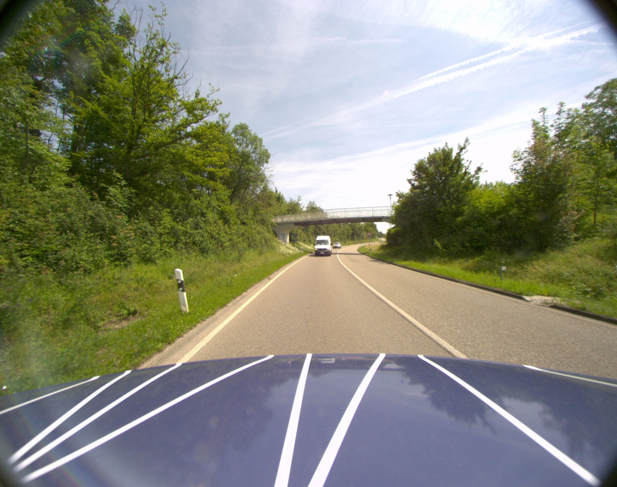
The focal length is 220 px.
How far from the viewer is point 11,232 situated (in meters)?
4.60

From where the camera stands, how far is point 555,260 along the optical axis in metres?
8.66

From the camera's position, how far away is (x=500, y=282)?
7.58m

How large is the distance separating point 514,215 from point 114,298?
18137 millimetres

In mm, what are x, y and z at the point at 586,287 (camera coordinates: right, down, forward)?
(8094, 1208, 6329)

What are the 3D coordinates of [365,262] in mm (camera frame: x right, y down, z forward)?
(4434, 1347, 17203)

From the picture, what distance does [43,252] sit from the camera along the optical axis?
16.0 ft

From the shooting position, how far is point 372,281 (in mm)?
8952

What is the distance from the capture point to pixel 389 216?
29034 mm

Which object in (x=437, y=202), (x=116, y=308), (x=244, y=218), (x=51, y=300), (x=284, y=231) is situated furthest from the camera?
(x=284, y=231)

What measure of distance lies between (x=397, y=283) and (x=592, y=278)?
5.60m

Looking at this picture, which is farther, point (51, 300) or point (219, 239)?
point (219, 239)

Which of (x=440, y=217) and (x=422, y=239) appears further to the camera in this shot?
(x=422, y=239)

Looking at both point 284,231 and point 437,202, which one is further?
point 284,231

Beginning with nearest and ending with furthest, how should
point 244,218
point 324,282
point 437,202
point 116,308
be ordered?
point 116,308, point 324,282, point 437,202, point 244,218

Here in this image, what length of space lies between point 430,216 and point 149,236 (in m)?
19.6

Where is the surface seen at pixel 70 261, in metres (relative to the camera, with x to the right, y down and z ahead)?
(-5.24, 0.35, 4.75)

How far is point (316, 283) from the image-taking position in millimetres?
8944

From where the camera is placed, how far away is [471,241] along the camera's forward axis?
1440cm

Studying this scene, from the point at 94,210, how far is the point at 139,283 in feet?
8.34

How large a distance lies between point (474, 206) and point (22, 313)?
19.3m

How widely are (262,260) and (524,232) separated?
642 inches

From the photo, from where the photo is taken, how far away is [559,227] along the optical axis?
9141mm
